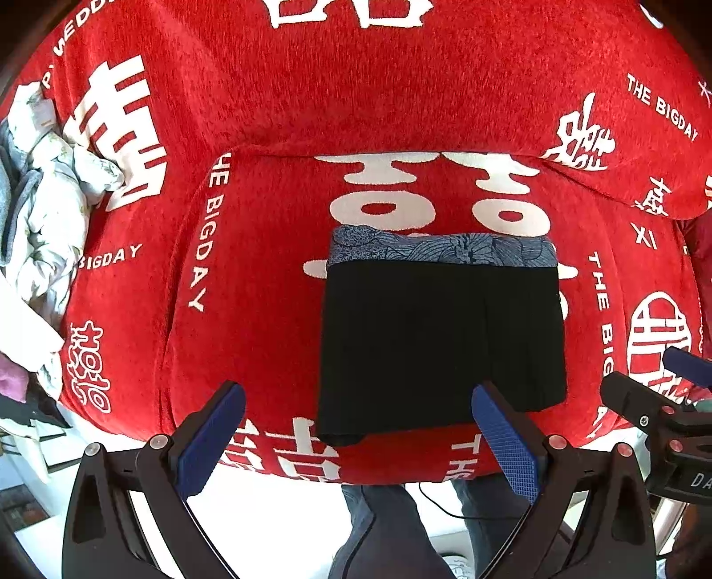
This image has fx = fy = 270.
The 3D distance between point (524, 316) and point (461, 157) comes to 26 centimetres.
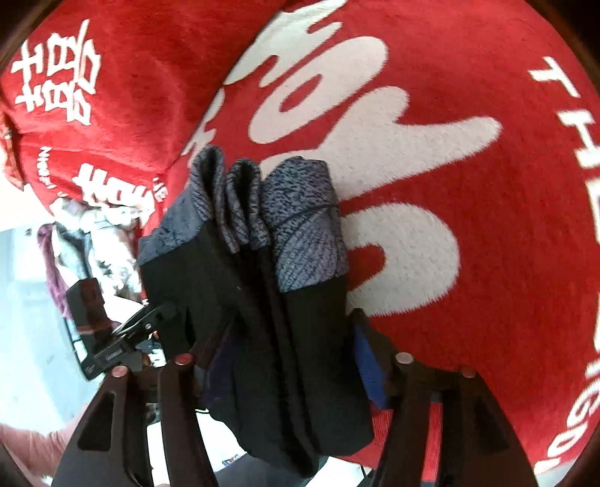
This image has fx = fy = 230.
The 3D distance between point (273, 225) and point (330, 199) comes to 3 centimetres.
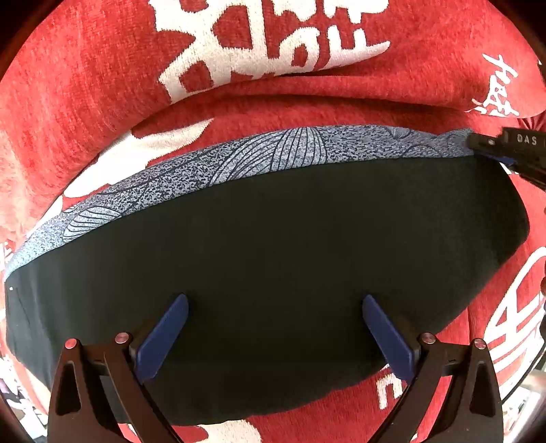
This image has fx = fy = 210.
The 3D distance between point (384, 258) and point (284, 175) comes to 8 centimetres.
